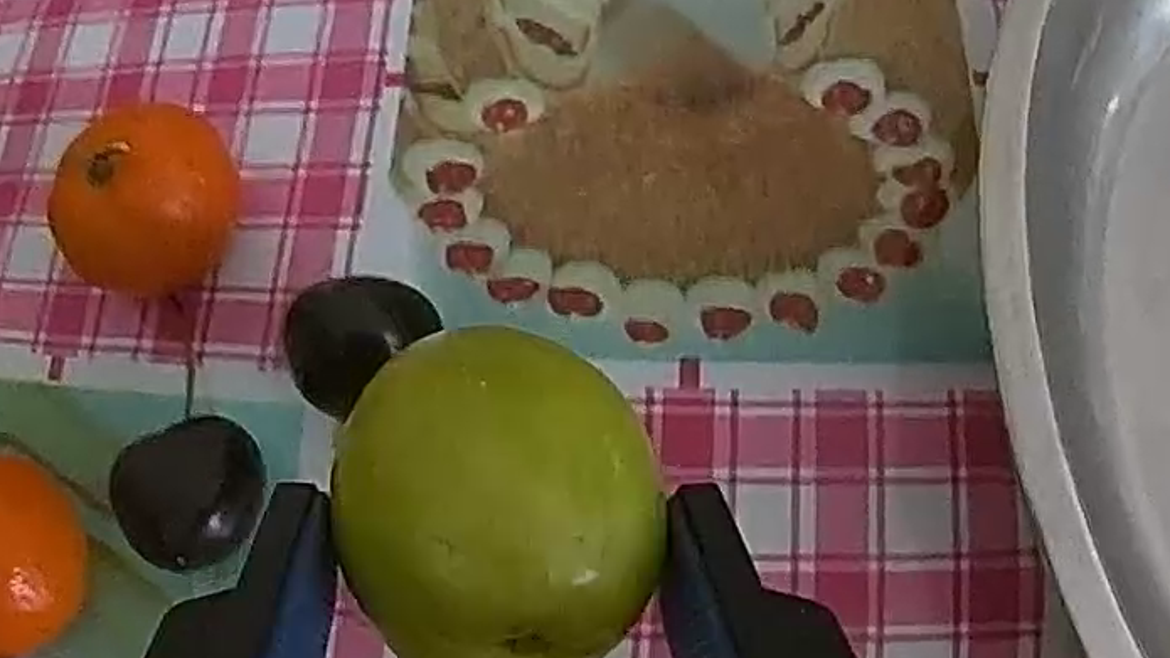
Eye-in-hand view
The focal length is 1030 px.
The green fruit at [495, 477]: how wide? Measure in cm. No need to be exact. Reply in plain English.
For the green fruit at [495, 477], the width is 4 cm.
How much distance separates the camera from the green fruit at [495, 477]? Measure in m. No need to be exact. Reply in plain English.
The z-distance from the camera to the green fruit at [495, 477] is 0.10 m.
